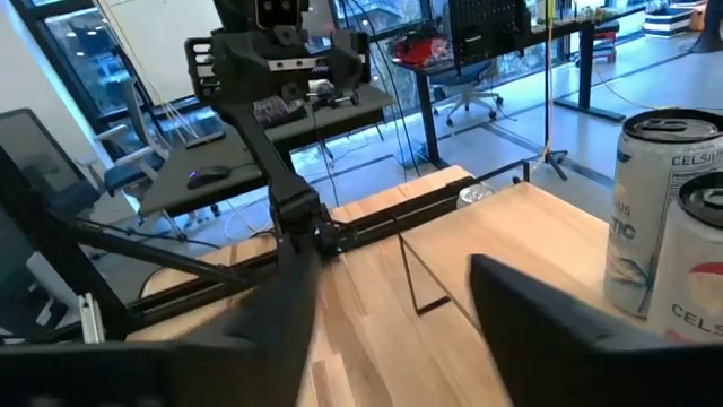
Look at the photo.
The along-axis distance from the fingertips to the can near (x=671, y=141) works out to 5.0 inches.
To point right at the can near (x=671, y=141), the image-frame shift for the gripper is up.
I need to move sideways to line up with the can near (x=671, y=141), and the move is 6.9 inches right.
